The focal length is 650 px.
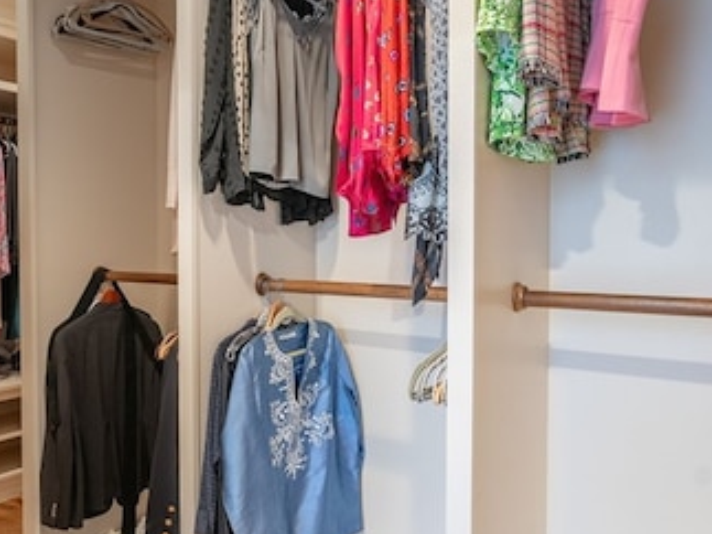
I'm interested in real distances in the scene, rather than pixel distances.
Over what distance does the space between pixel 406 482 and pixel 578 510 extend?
0.47 metres

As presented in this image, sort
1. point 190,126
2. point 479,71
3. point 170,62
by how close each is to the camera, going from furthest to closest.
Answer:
point 170,62 → point 190,126 → point 479,71

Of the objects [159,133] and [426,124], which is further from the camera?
[159,133]

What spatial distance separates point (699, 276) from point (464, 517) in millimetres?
791

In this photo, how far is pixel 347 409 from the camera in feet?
5.79

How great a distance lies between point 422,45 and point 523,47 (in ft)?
0.84

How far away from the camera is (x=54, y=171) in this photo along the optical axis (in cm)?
201

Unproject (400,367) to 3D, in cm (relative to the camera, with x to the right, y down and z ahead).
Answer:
(11, 29, 192)

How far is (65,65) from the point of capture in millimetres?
2027

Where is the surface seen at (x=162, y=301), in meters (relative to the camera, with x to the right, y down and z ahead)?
(-0.78, 0.13, 2.47)

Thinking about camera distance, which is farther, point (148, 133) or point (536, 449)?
point (148, 133)

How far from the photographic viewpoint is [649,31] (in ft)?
5.12

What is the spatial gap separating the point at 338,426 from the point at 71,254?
3.56 feet

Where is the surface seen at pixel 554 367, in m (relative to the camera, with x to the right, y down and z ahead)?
(0.47, 0.24, 1.69)

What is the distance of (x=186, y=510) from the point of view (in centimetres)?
164

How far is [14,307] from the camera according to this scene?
2.88 m

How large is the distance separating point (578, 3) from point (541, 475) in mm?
1068

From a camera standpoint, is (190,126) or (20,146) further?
(20,146)

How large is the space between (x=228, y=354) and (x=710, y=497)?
112 centimetres

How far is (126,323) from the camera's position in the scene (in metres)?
2.07

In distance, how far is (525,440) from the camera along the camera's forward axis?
1.52 meters

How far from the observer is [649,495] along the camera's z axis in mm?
1616

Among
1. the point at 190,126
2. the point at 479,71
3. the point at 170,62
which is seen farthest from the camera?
the point at 170,62
